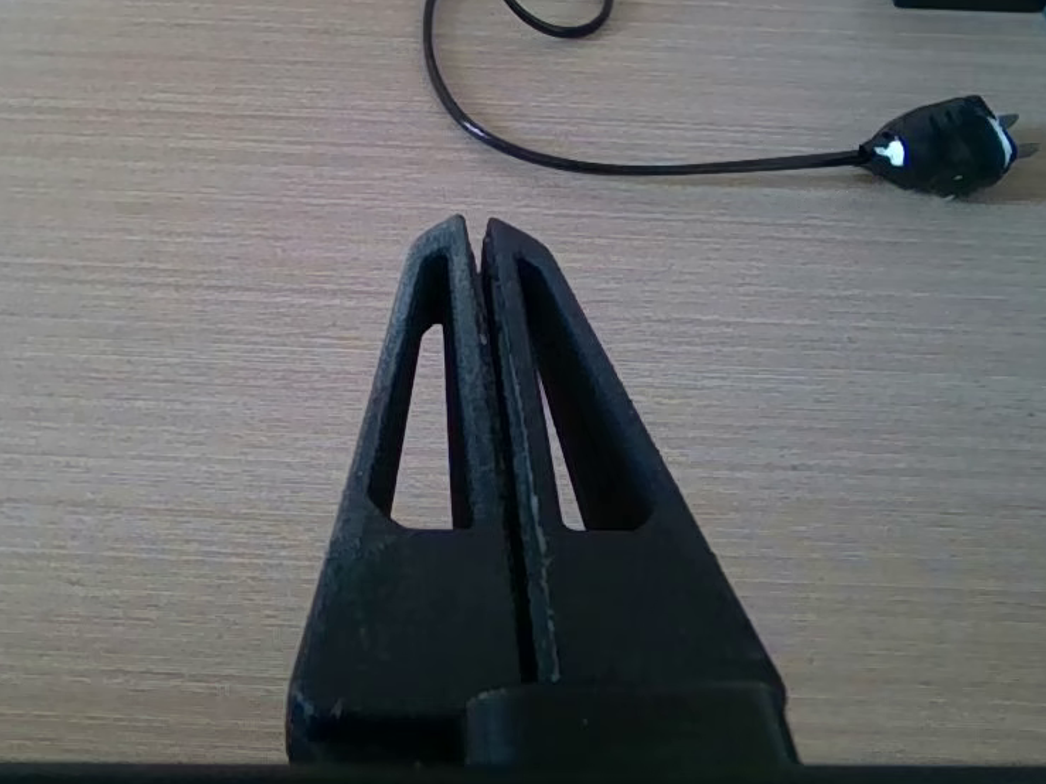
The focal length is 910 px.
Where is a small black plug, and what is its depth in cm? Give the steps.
Position in the image: (940, 152)
Endpoints: (935, 103), (959, 196)
Span in the image = √((959 − 935)² + (196 − 103)²) = 96 px
Physical span ≈ 3.6 cm
Distance from the camera = focal length × physical span / span in the image = 910 × 3.6 / 96 = 34.1 cm
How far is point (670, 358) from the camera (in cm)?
30.5
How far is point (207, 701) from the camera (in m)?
0.241
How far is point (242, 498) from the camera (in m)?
0.270
